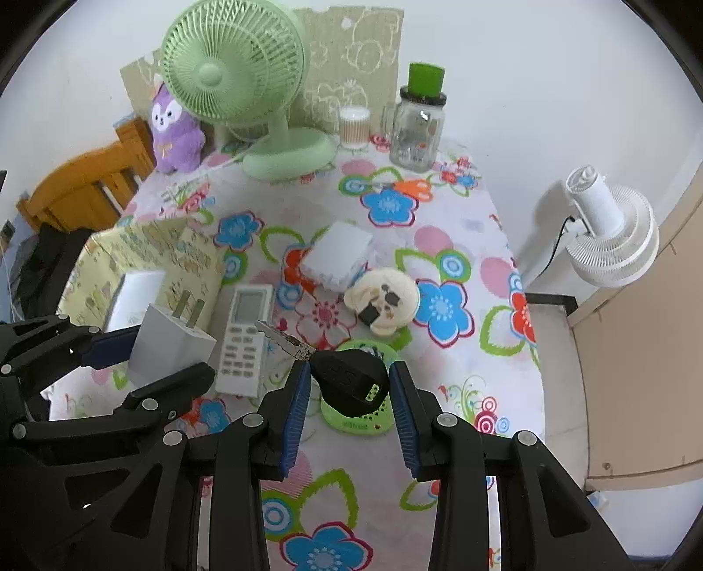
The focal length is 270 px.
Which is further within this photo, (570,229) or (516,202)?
(516,202)

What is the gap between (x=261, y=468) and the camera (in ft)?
0.210

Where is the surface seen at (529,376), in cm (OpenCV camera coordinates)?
(20.6, 8.6, 25.0)

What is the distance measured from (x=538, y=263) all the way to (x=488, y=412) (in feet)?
1.835

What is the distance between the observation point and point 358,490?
0.204m

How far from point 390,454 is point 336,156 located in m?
0.463

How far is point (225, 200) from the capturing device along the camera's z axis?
1.271 feet

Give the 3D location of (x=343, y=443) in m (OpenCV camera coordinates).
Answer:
(-0.005, 0.133, 0.226)

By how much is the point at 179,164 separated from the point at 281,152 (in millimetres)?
230

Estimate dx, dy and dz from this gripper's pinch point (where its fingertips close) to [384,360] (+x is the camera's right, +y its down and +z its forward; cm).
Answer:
(3.3, 2.1, 12.7)

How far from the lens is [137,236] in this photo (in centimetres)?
24.4

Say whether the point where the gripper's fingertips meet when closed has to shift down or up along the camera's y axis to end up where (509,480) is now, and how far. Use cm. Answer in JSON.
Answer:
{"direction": "down", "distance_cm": 1.8}

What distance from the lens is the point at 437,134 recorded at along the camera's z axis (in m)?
0.350

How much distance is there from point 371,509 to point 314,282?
24.7cm

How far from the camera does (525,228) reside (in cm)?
68.5

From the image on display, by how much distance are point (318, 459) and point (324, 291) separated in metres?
0.180

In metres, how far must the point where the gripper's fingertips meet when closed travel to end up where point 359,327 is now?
0.154

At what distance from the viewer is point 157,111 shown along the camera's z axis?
333 millimetres

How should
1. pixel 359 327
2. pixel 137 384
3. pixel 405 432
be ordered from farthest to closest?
pixel 359 327 > pixel 137 384 > pixel 405 432

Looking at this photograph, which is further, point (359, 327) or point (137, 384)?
point (359, 327)

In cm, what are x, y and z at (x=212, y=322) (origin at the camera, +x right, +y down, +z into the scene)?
(-15.8, 2.5, 28.5)

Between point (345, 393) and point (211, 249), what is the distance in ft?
0.787

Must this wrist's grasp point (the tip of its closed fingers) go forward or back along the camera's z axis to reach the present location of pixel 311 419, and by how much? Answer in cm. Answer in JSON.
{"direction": "forward", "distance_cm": 10.8}

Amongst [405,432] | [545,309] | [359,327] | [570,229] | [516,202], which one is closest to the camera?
[405,432]

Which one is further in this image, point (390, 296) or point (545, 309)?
point (545, 309)

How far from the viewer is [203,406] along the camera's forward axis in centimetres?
23.8

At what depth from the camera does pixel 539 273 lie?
2.011ft
